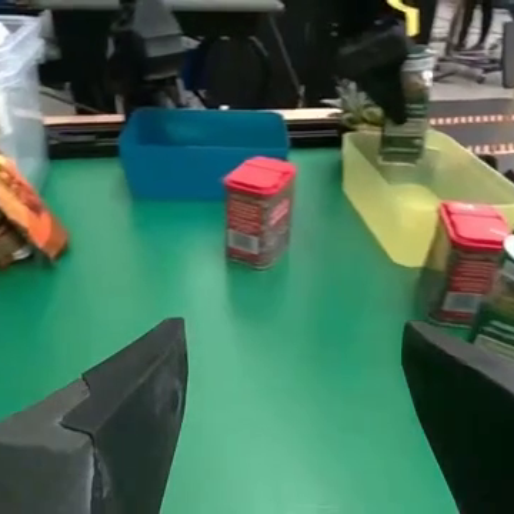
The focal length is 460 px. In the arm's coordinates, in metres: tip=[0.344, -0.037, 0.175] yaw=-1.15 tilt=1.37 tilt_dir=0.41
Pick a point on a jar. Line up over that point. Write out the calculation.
Jar: at (404, 127)
Where the gripper would land: below the picture
Error right in the picture: about 0.137 m
Error up in the picture: about 0.377 m
Picture right, in the arm's axes = (cos(yaw), sin(yaw)) = (cos(-1.15), sin(-1.15)) = (0.408, -0.913)
Picture up, in the arm's axes = (-sin(yaw), cos(yaw)) = (0.913, 0.408)
Move = error right * picture right + error up * picture up = 0.137 * (0.408, -0.913) + 0.377 * (0.913, 0.408) = (0.400, 0.029) m
Goal = tip + move = (0.344, -0.037) + (0.400, 0.029) = (0.744, -0.008) m
Distance to move = sqrt(0.400^2 + 0.029^2) = 0.401 m
Lined up before moving (within 0.02 m)? 0.401 >= 0.02, so no
